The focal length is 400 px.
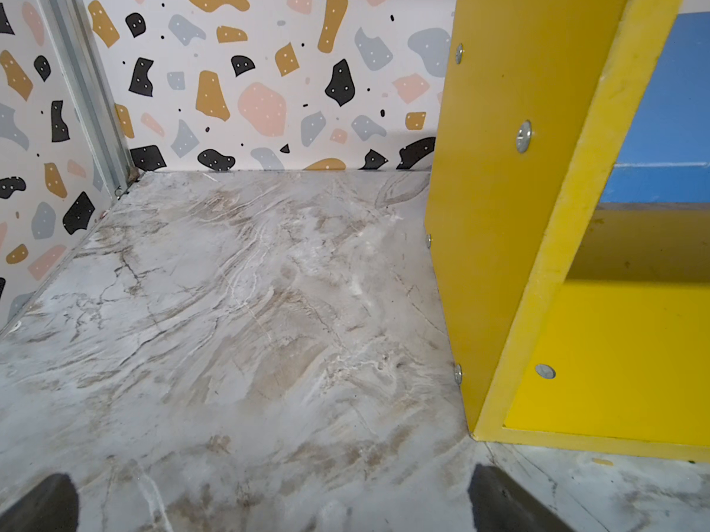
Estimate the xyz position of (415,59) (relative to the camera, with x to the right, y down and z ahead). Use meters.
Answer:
(0.057, -0.201, 0.440)

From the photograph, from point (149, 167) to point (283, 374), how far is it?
15.20 inches

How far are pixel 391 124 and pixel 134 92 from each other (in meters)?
0.306

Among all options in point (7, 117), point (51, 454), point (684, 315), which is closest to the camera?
point (51, 454)

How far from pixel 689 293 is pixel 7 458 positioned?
1.389 feet

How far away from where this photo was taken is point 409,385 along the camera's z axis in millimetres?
245

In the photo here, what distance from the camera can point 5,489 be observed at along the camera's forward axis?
176 millimetres

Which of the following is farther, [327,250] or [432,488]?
[327,250]

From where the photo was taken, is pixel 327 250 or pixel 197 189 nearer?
pixel 327 250

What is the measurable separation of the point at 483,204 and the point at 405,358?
10.1 centimetres

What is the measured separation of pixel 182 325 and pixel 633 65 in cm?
26.3

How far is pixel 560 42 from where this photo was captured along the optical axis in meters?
0.143

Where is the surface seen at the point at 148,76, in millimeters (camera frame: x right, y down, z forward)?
(-242, -207, 428)

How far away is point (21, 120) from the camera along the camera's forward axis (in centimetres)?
33.8

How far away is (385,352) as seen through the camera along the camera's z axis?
0.866 feet

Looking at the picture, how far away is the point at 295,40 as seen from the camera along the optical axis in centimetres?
42.0

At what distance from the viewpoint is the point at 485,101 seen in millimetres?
211

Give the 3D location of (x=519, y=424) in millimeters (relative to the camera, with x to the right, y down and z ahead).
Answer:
(79, 75, 220)

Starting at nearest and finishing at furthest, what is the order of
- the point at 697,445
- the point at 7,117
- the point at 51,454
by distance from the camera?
the point at 51,454 → the point at 697,445 → the point at 7,117

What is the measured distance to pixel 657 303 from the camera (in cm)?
29.2

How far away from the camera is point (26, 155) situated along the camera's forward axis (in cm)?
34.5

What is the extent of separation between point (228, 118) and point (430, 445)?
399mm

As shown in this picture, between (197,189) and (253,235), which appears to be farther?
(197,189)
